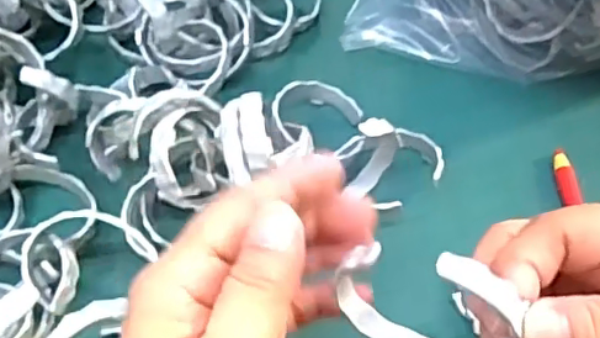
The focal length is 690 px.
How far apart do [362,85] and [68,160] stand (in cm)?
17.5

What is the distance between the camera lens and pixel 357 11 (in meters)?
0.43

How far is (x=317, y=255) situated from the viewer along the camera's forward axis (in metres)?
0.25

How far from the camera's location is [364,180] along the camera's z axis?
357mm

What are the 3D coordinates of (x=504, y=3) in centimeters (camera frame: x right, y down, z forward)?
(11.2, -9.0, 37.9)

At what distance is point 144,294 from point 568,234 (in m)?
0.13

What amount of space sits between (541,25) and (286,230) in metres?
0.24

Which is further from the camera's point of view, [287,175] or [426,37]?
[426,37]

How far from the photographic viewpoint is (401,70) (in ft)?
1.37

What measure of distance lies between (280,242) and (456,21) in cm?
26.1

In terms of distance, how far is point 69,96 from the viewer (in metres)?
0.37

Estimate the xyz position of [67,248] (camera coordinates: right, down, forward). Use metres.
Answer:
(-0.108, 0.037, 0.319)

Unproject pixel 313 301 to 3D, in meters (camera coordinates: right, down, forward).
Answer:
(0.005, 0.049, 0.254)

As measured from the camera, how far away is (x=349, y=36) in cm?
42.6

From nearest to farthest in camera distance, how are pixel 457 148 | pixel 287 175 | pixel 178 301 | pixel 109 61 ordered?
pixel 178 301 < pixel 287 175 < pixel 457 148 < pixel 109 61

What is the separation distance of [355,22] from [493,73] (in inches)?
3.50

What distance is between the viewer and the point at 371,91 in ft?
1.36

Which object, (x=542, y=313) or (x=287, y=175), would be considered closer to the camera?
(x=542, y=313)

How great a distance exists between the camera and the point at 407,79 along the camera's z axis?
1.360ft

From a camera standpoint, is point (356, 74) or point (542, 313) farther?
point (356, 74)

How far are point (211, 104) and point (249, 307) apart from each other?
162mm

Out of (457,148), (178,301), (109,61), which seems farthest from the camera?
(109,61)

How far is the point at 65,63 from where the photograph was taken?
417 mm
